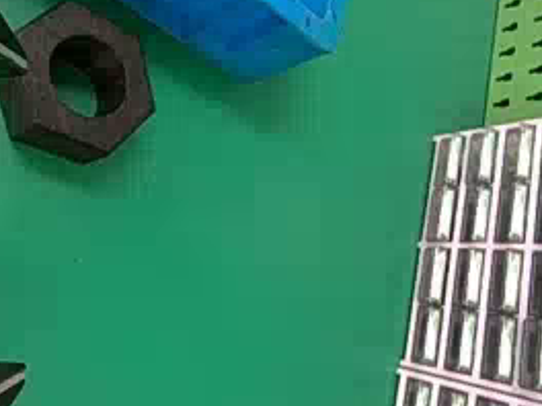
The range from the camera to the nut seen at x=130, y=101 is 28.4cm.
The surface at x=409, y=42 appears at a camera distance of 63.4cm.
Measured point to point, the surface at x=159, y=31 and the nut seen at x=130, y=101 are 10.8cm apart.
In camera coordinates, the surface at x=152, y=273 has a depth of 34.3cm.
